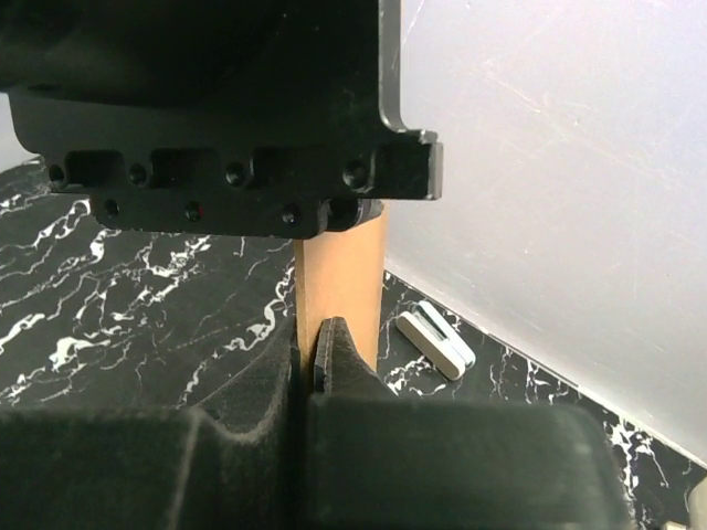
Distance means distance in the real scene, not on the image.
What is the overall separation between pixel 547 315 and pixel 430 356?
0.559ft

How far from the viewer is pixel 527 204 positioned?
572mm

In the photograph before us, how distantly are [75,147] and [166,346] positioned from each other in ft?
1.490

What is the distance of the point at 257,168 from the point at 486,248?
57.1 centimetres

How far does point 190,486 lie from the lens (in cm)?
3.5

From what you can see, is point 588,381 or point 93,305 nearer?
point 93,305

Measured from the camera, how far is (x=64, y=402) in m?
0.440

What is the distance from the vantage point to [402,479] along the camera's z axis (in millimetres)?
30

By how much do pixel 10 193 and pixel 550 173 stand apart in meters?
0.647

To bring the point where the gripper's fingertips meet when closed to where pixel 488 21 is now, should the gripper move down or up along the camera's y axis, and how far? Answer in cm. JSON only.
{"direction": "up", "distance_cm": 26.5}

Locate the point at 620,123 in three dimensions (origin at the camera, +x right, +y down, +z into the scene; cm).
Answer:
(26.6, -14.2, 48.5)

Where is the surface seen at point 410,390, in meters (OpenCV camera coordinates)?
(0.067, 0.149, 0.571)

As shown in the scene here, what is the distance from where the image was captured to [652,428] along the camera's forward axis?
647 mm

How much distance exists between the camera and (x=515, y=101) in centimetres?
51.6

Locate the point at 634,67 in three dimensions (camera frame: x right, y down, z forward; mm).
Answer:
(263, -185, 455)

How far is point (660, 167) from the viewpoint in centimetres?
49.1

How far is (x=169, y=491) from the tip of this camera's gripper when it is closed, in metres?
0.118

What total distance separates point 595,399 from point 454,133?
40.7cm

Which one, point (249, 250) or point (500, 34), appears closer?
point (500, 34)

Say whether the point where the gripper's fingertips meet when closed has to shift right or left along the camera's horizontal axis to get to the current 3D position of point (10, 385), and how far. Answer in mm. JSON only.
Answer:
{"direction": "left", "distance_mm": 310}

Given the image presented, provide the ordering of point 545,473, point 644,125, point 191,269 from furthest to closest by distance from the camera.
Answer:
1. point 191,269
2. point 644,125
3. point 545,473

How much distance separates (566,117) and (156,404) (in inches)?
20.10

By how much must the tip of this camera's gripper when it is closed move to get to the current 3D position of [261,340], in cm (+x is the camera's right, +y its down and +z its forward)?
(-9.4, 6.9, 40.4)

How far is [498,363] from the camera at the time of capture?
0.642 m

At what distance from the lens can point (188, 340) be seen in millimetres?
523

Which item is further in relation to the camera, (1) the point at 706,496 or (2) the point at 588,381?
(2) the point at 588,381

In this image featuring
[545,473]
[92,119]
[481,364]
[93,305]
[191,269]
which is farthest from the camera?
[481,364]
